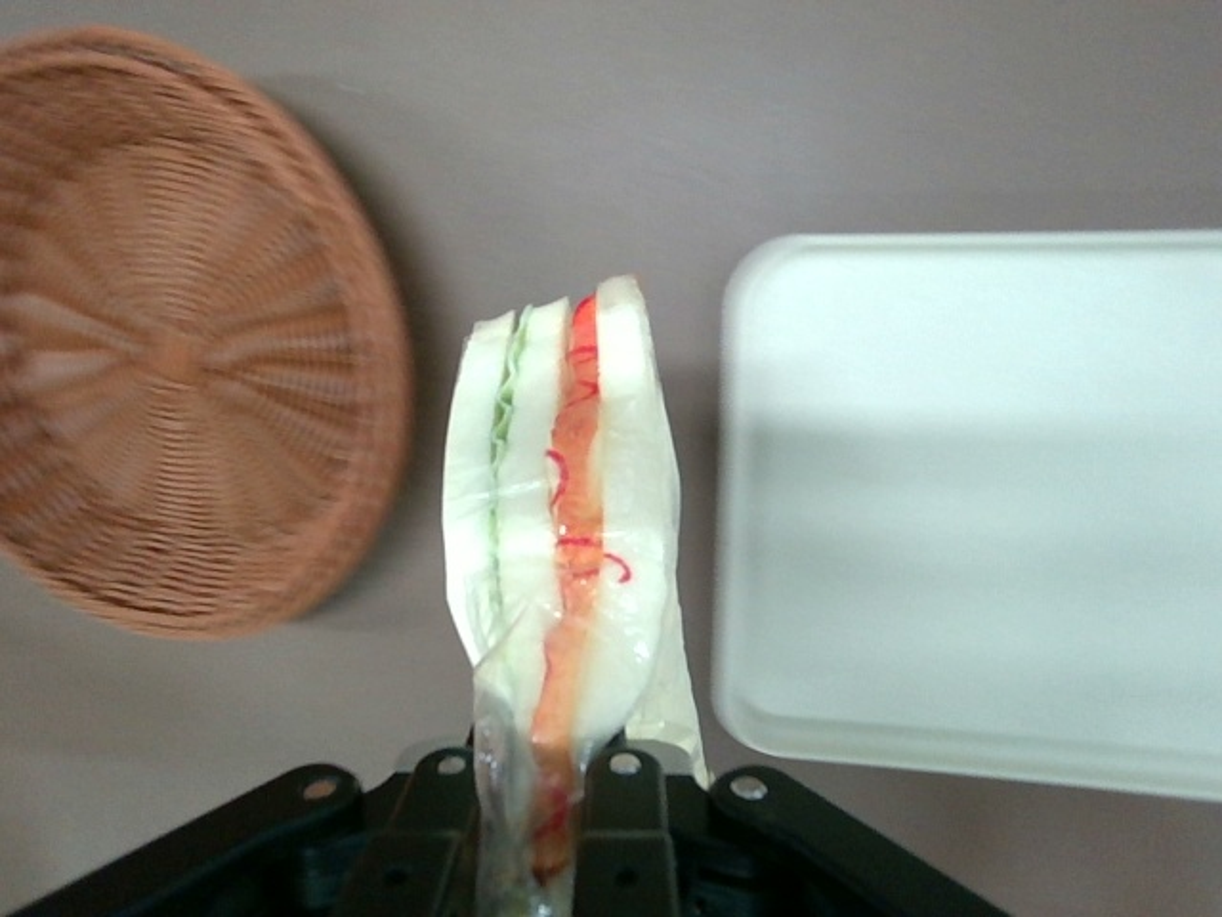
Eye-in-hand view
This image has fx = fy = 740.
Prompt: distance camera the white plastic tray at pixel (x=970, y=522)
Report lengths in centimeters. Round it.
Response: Roughly 36 cm.

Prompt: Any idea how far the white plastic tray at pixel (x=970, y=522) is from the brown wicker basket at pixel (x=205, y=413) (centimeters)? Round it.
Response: Roughly 40 cm.

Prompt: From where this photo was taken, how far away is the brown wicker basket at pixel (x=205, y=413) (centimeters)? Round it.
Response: Roughly 40 cm.

